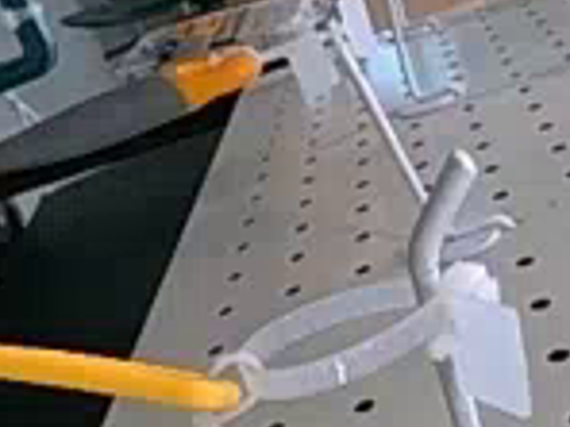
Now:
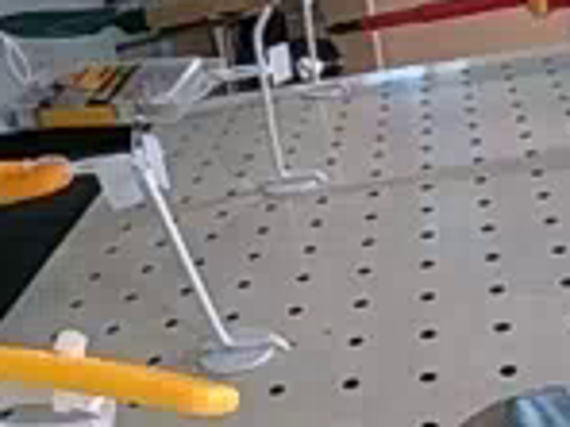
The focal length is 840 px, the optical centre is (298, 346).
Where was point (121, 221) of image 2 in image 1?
[251, 174]
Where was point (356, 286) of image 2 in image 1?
[556, 162]
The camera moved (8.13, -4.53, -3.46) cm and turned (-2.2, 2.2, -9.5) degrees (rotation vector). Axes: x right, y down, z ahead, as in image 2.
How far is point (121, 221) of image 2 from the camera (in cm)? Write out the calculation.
Match in image 1: (251, 174)
Lens distortion: small
With the camera's turn undone = (251, 174) rotated by (2.2, -2.2, 9.5) degrees = (250, 132)
Shift in x = 250 − 121 = 129 px
Pixels from centre = 250 − 298 = -48 px
Depth = (focal length × move right − pixels from centre × move ahead) / shift = (840 × 8.13 − (-48) × (-3.46)) / 129 = (6829.2 − 166.08) / 129 = 6663.12 / 129 = 51.7 cm
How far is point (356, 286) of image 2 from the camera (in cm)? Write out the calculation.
Match in image 1: (556, 162)
Lens distortion: small
With the camera's turn undone = (556, 162) rotated by (2.2, -2.2, 9.5) degrees = (552, 173)
Shift in x = 552 − 356 = 196 px
Pixels from centre = 552 − 298 = 254 px
Depth = (focal length × move right − pixels from centre × move ahead) / shift = (840 × 8.13 − 254 × (-3.46)) / 196 = (6829.2 − (-878.84)) / 196 = 7708.04 / 196 = 39.3 cm
